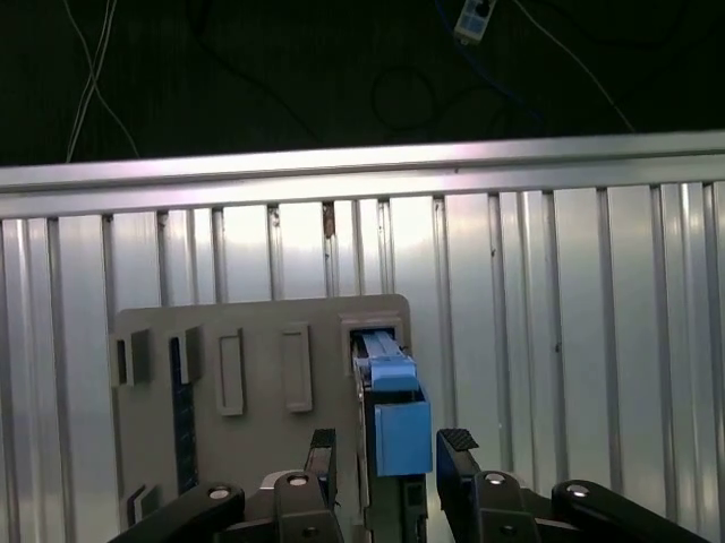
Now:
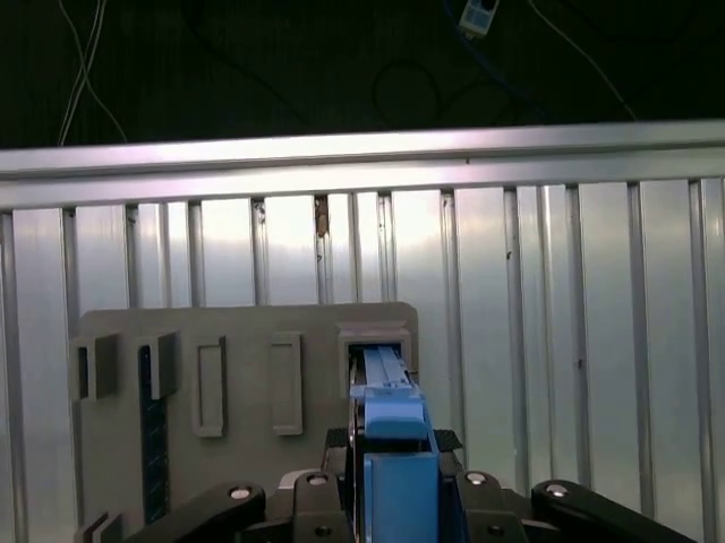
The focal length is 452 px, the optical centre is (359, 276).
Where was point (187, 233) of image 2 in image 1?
[211, 236]
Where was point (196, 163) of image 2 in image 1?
[218, 175]
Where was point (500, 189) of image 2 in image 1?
[484, 195]
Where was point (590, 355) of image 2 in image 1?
[566, 340]
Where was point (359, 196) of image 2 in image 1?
[362, 202]
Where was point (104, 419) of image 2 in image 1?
[140, 399]
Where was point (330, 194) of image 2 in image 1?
[336, 200]
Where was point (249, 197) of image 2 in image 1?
[265, 204]
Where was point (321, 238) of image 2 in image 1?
[328, 239]
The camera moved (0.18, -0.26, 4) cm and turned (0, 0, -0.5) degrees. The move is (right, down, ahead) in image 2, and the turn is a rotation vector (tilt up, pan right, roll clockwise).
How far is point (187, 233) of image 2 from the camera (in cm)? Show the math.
Same point in image 1: (211, 236)
Lens distortion: small
Without the rotation = (211, 236) rotated by (0, 0, 0.5) degrees = (211, 235)
Shift in x = 211 − 187 = 24 px
Pixels from centre = 211 − 359 = -148 px
Depth = (focal length × move right − pixels from centre × move ahead) ÷ shift = (452 × 0.18 − (-148) × 4) ÷ 24 = (81.36 − (-592)) ÷ 24 = 673.36 ÷ 24 = 28.1 cm
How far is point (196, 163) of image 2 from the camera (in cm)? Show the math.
Same point in image 1: (218, 175)
Lens distortion: small
Without the rotation = (218, 175) rotated by (0, 0, 0.5) degrees = (219, 174)
Shift in x = 219 − 196 = 23 px
Pixels from centre = 219 − 359 = -140 px
Depth = (focal length × move right − pixels from centre × move ahead) ÷ shift = (452 × 0.18 − (-140) × 4) ÷ 23 = (81.36 − (-560)) ÷ 23 = 641.36 ÷ 23 = 27.9 cm
